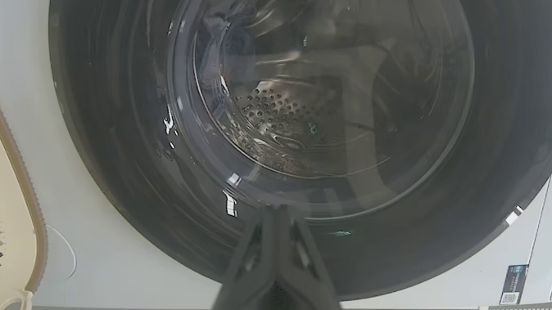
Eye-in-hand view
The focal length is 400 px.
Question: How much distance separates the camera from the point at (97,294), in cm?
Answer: 53.8 cm.

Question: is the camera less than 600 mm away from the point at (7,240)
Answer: Yes.

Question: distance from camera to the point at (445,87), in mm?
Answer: 405 mm.

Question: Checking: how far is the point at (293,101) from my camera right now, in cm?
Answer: 46.6 cm.

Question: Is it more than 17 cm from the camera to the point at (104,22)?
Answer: Yes.

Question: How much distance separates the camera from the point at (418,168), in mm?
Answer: 434 mm.

